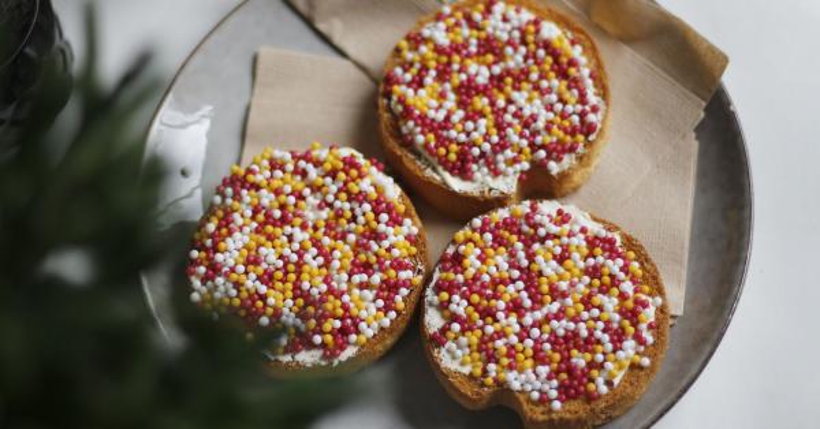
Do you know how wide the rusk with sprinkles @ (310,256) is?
0.090 m.
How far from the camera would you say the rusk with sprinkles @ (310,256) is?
0.541 m.
